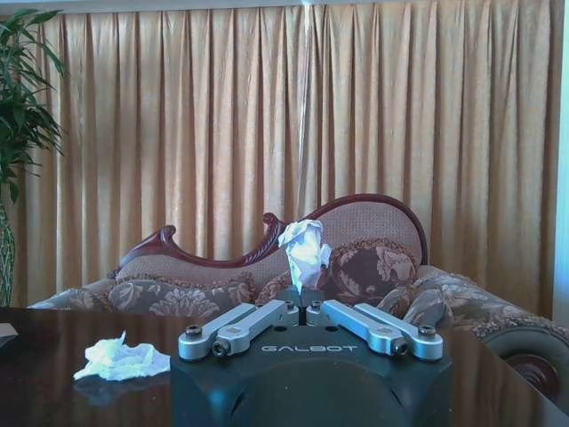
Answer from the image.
how far the table at (x=44, y=391) from the spot at pixel (x=551, y=258)
Use m.
roughly 2.71 m
What distance separates the table at (x=44, y=391) from the camera? Use m.
roughly 0.42 m
Which of these two is further from the camera: the spot at pixel (x=465, y=334), the spot at pixel (x=551, y=258)?
the spot at pixel (x=551, y=258)
